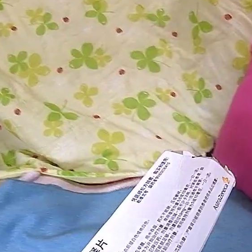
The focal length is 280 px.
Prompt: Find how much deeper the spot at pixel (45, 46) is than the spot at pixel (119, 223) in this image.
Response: 74.1 cm

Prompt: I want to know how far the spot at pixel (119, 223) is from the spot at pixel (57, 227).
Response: 45.8 cm

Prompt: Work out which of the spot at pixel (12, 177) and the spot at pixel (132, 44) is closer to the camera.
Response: The spot at pixel (12, 177)

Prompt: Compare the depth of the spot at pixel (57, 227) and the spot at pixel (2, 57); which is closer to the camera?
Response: The spot at pixel (57, 227)

